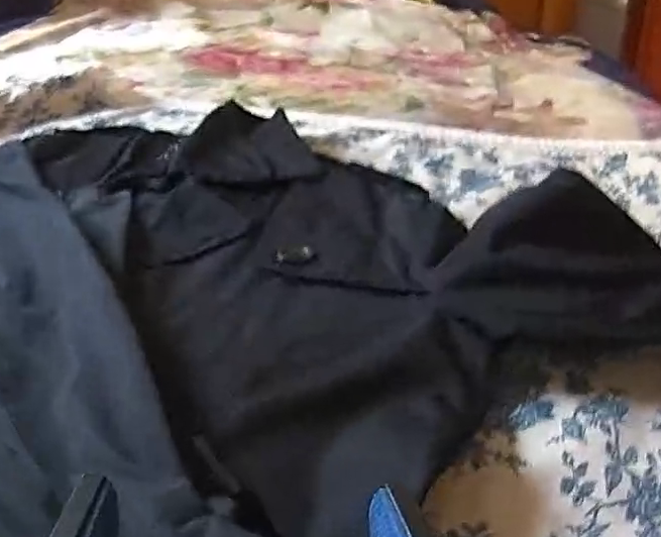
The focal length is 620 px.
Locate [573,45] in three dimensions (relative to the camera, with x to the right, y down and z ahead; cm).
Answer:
(67.7, -61.3, 154.1)

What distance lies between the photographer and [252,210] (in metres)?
0.461

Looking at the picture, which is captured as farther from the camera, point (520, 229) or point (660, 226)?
point (660, 226)

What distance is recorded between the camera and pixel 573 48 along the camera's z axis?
4.866 ft

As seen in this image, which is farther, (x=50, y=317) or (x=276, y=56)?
(x=276, y=56)

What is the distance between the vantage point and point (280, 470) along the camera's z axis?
239 mm

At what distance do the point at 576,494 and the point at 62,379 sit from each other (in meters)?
0.247

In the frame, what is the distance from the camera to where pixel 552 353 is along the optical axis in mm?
359

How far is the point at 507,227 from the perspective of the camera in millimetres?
349

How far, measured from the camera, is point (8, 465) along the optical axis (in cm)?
20.9

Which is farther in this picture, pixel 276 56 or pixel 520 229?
pixel 276 56

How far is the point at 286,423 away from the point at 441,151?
452 millimetres

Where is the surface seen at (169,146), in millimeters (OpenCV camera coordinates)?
(-146, -114, 553)

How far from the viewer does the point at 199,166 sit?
0.495 m

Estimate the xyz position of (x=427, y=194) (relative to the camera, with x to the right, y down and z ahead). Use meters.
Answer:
(0.078, -0.060, 0.495)

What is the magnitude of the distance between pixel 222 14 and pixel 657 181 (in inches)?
43.64

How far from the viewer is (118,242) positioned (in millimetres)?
393

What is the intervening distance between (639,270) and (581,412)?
3.44 inches

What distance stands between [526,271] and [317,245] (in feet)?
0.484

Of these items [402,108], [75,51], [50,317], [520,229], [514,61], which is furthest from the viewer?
[514,61]

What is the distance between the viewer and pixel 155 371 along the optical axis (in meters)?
0.283

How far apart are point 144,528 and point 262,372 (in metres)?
0.116

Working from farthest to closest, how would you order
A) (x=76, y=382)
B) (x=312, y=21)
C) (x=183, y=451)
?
(x=312, y=21), (x=76, y=382), (x=183, y=451)
